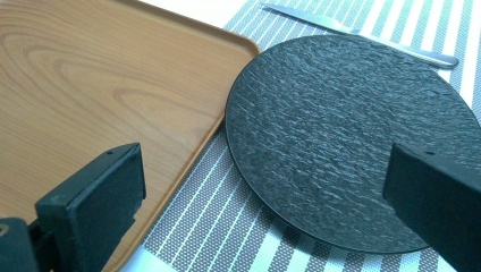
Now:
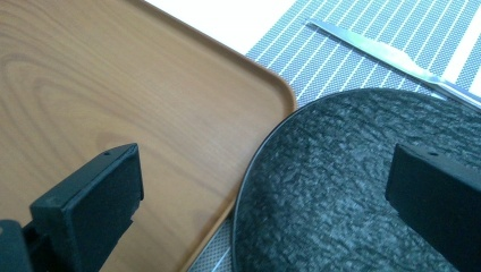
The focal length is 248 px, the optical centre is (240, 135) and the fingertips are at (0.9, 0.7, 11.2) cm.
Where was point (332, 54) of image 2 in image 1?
[283, 25]
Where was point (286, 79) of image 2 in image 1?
[252, 41]
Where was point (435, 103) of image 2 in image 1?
[354, 41]
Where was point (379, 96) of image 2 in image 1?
[316, 40]
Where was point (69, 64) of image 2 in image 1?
[82, 48]
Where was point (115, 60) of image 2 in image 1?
[119, 42]
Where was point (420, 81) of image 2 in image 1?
[346, 34]
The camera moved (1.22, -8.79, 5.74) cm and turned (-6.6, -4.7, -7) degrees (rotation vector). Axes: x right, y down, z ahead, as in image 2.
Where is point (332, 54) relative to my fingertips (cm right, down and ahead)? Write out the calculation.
Same point in image 1: (283, 25)
Lens distortion: small
Corrected for the turn = (283, 25) rotated by (6.6, 4.7, 7) degrees = (324, -6)
Disparity in y = -6 - 54 = -60 px
Pixels from centre = -6 - 135 = -141 px
Depth = (focal length * move down - pixels from centre * move ahead) / disparity = (248 * (-8.79) - (-141) * 5.74) / (-60) = (-2179.92 - (-809.34)) / (-60) = -1370.58 / (-60) = 22.8 cm
Right of the camera ~ 8.5 cm
Down from the camera ~ -7.6 cm
From the fingertips = (right, down, depth) - fingertips = (8.5, -7.6, 22.8) - (0.9, 0.7, 11.2) = (7.6, -8.3, 11.6) cm
Between the fingers? no
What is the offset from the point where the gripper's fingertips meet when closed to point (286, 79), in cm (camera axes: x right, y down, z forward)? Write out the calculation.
Same point in image 1: (252, 41)
Lens distortion: small
Corrected for the turn = (252, 41) rotated by (6.6, 4.7, 7) degrees = (288, 9)
Disparity in y = 9 - 79 = -70 px
Pixels from centre = 9 - 135 = -126 px
Depth = (focal length * move down - pixels from centre * move ahead) / disparity = (248 * (-8.79) - (-126) * 5.74) / (-70) = (-2179.92 - (-723.24)) / (-70) = -1456.68 / (-70) = 20.8 cm
Right of the camera = (x - centre x) * depth / focal length = (286 - 240) * 20.8 / 248 = 3.9 cm
Down from the camera = (y - centre y) * depth / focal length = (79 - 135) * 20.8 / 248 = -4.7 cm
From the fingertips = (right, down, depth) - fingertips = (3.9, -4.7, 20.8) - (0.9, 0.7, 11.2) = (3.0, -5.4, 9.6) cm
Between the fingers? no
